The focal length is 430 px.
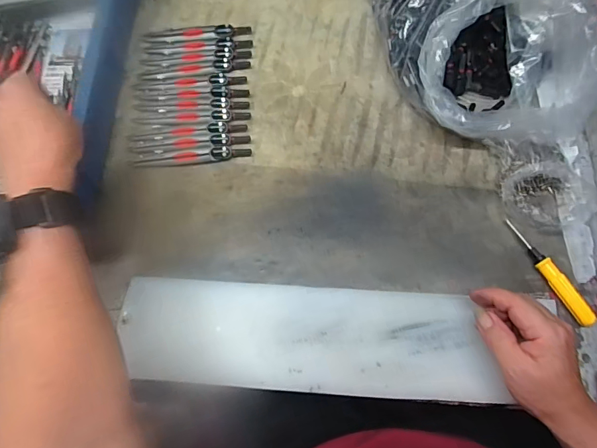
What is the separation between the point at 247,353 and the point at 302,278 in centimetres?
8.7

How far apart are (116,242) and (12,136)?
0.483 feet

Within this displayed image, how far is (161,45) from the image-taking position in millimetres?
524

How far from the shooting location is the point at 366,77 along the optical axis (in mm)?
499

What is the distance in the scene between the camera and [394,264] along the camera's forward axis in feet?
1.376

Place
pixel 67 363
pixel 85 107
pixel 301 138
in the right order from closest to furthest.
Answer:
1. pixel 67 363
2. pixel 85 107
3. pixel 301 138

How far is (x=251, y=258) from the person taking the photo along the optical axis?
430mm

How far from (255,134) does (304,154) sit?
6.0cm

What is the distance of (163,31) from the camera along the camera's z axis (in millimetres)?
534

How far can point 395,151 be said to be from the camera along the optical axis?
18.19 inches

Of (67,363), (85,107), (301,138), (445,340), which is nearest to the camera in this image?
(67,363)

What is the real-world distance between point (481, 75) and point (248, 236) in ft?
1.025

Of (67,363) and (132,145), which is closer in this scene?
(67,363)

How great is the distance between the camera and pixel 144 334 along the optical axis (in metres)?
0.399

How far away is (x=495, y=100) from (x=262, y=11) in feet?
0.993

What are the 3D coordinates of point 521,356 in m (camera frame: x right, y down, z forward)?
(0.172, 0.102, 0.319)

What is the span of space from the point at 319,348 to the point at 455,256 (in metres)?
0.160

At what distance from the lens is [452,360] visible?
377 mm

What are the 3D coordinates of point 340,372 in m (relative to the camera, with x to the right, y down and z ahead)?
(0.038, 0.132, 0.381)

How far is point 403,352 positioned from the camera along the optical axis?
383 mm

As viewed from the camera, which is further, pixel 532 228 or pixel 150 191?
pixel 150 191

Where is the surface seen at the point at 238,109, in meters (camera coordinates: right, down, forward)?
(-0.067, -0.129, 0.488)

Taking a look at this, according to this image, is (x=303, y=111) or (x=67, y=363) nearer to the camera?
(x=67, y=363)
